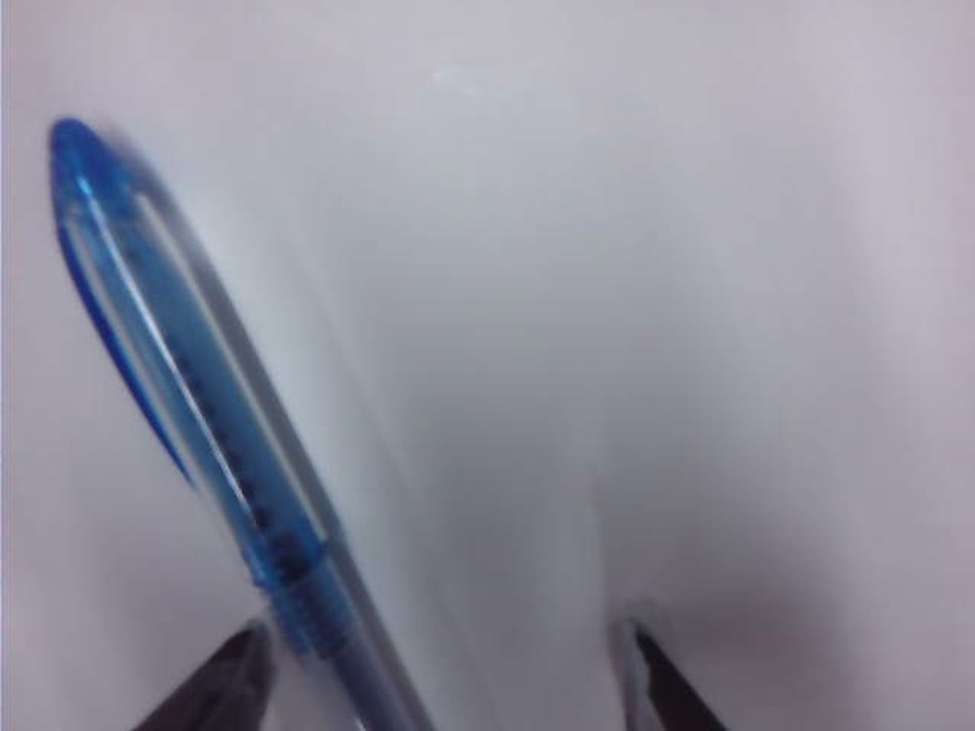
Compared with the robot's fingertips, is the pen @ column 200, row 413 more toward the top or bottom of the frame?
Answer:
top
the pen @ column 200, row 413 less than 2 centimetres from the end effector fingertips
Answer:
no
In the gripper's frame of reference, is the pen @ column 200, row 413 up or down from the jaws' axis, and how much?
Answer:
up by 2.2 centimetres
